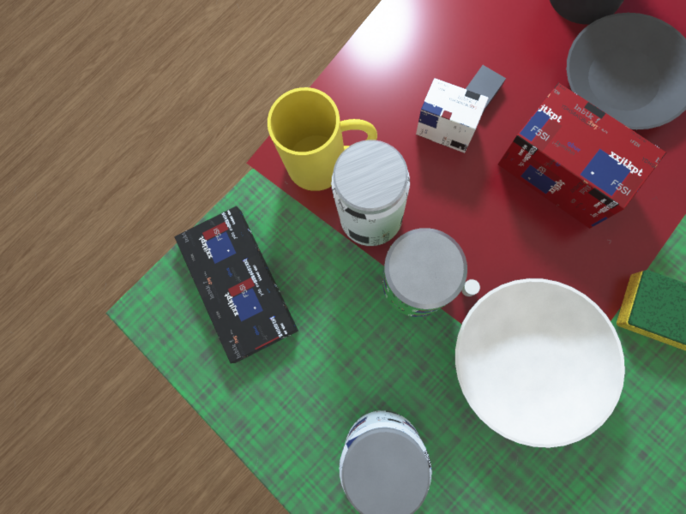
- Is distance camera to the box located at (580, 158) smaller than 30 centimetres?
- No.
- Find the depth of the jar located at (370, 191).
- Seen from the camera, the jar located at (370, 191) lies at a depth of 43 centimetres.
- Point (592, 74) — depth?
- From the viewpoint of this photo, point (592, 74) is 58 centimetres away.
